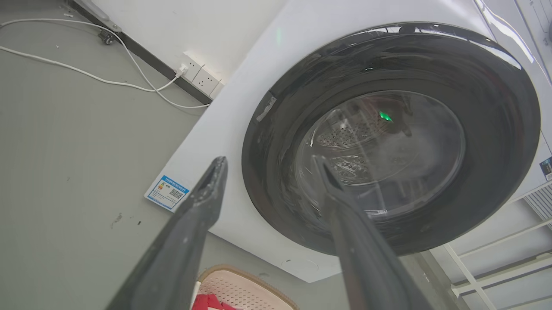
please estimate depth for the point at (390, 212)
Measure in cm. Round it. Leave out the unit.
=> 48
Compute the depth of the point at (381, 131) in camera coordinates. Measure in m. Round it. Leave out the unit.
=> 0.42
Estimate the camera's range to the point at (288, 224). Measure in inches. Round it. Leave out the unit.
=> 19
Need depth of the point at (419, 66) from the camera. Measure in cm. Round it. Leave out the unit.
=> 29
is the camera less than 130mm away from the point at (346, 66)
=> No.
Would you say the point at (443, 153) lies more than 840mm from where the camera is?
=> No.
